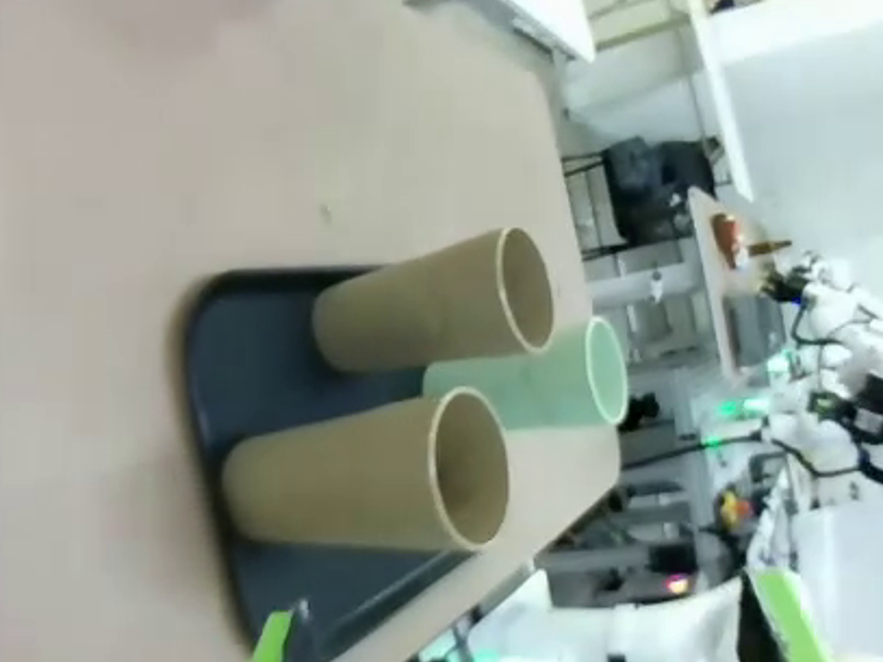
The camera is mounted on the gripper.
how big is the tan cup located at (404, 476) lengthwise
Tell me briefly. Roughly 16.5 cm at its longest.
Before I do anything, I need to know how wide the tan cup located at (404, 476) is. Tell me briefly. That'd be about 7.2 cm.
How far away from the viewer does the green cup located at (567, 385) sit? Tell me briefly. 62.0 cm from the camera.
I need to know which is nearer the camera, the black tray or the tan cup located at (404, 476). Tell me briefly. The tan cup is closest.
